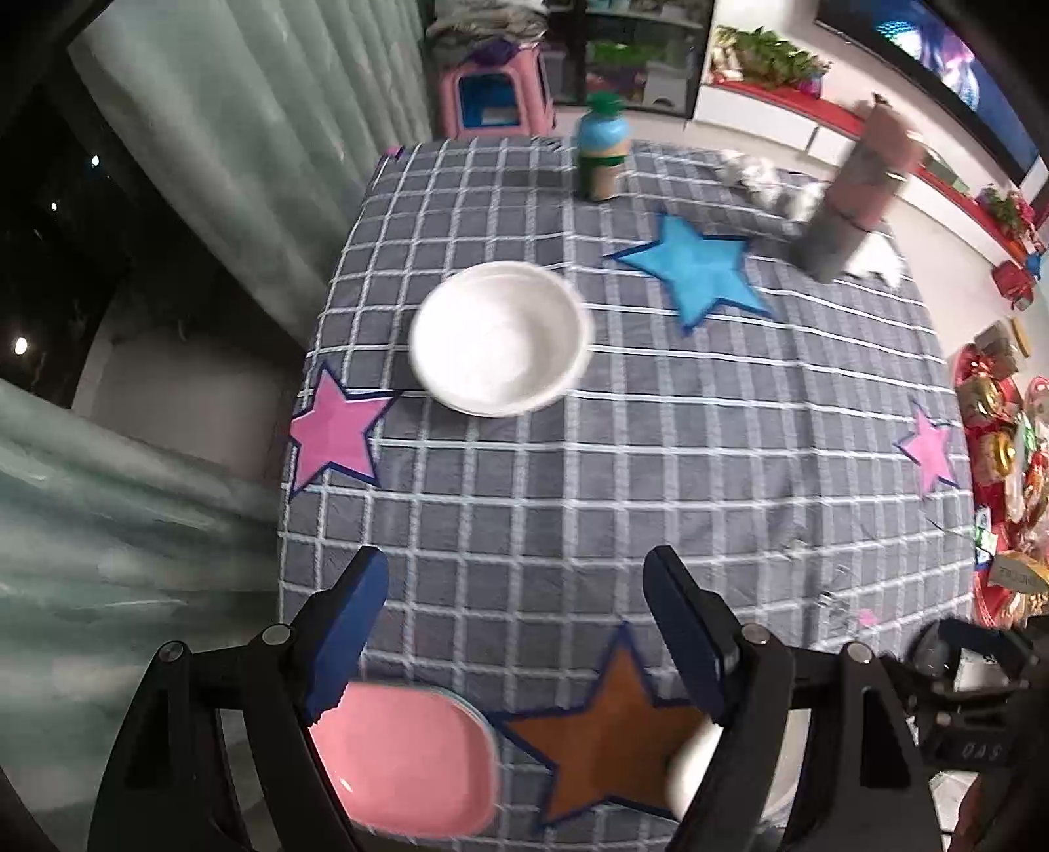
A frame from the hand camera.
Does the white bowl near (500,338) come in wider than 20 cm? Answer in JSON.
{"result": false}

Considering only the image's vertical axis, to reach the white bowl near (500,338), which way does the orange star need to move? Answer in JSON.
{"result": "up"}

